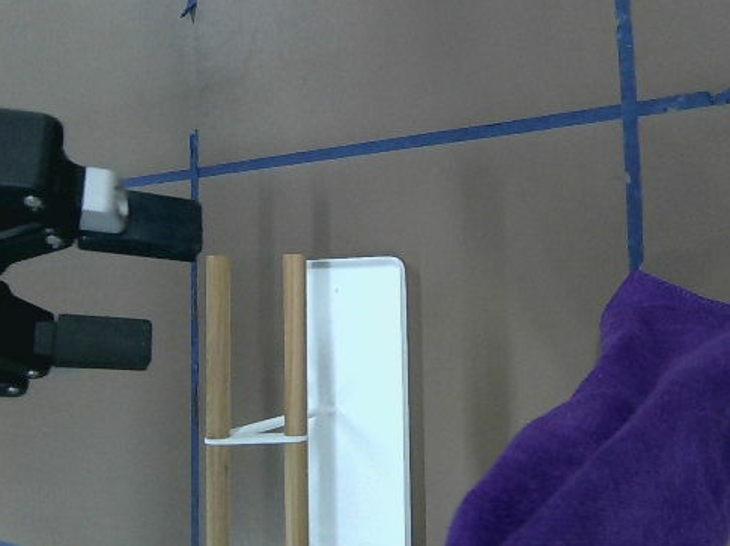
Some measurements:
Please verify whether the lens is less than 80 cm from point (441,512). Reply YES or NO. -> YES
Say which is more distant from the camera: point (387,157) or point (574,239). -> point (387,157)
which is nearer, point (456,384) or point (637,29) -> point (637,29)
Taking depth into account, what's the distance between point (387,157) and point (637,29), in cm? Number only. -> 20.5
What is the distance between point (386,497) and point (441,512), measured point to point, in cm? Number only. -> 4.7
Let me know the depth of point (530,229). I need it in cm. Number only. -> 48.4
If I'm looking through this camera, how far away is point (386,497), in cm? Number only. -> 54.6
